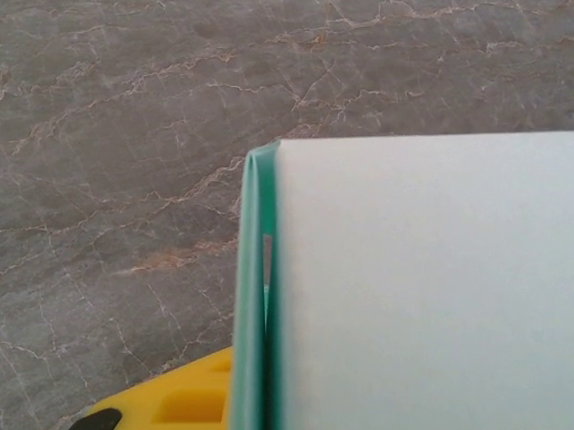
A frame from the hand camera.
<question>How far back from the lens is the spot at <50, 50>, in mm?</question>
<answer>226mm, roughly.</answer>
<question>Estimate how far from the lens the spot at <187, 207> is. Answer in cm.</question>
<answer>About 22.2cm.</answer>
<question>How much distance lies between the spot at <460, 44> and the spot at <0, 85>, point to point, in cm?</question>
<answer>My estimate is 31.1cm.</answer>
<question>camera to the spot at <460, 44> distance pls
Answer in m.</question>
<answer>0.325m from the camera.</answer>
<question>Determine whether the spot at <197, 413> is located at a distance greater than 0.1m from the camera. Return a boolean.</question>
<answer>false</answer>
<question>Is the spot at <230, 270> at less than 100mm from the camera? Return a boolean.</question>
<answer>false</answer>
